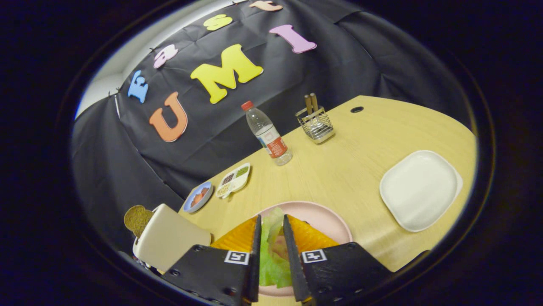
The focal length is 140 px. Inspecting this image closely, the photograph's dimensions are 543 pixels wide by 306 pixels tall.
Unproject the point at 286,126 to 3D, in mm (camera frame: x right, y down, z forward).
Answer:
(63, -186, 769)

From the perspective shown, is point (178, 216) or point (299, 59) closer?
point (178, 216)

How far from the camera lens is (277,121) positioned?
750mm

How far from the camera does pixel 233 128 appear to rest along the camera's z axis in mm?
747

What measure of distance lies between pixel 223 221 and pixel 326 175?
0.318m

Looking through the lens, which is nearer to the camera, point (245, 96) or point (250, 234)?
point (250, 234)

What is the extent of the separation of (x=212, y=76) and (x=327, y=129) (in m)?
0.709

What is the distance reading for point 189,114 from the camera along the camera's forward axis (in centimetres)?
67.8

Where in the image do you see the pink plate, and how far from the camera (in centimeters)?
(326, 220), 17.4 centimeters

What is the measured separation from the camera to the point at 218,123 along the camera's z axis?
72.3 cm

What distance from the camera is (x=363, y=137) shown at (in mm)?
319

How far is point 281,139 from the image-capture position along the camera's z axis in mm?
405

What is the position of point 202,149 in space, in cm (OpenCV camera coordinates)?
(-46.0, -3.9, 77.4)

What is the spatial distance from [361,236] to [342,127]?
38.8cm

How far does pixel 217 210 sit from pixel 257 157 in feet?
0.993

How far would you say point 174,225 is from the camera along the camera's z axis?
189 mm

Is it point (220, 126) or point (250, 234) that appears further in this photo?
point (220, 126)

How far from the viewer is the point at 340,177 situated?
0.863ft
